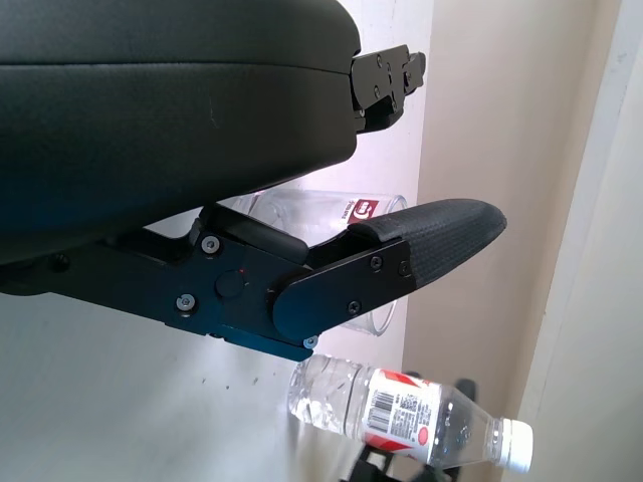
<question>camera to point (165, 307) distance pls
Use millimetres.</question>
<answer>94mm</answer>
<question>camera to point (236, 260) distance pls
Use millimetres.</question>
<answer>97mm</answer>
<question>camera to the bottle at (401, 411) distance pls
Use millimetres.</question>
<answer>289mm</answer>
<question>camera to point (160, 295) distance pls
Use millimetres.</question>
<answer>93mm</answer>
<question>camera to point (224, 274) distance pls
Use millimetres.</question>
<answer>96mm</answer>
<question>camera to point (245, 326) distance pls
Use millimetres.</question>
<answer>101mm</answer>
